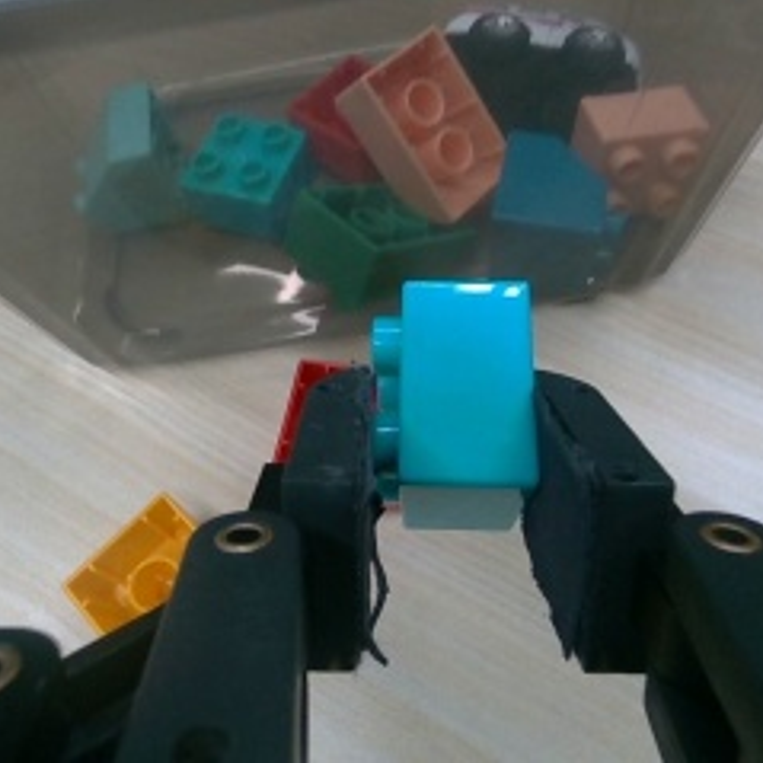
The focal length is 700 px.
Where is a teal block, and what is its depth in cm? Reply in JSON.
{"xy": [129, 199], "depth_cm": 13.9}
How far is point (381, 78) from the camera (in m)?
0.118
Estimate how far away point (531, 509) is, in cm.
9.5
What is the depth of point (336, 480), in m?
0.074
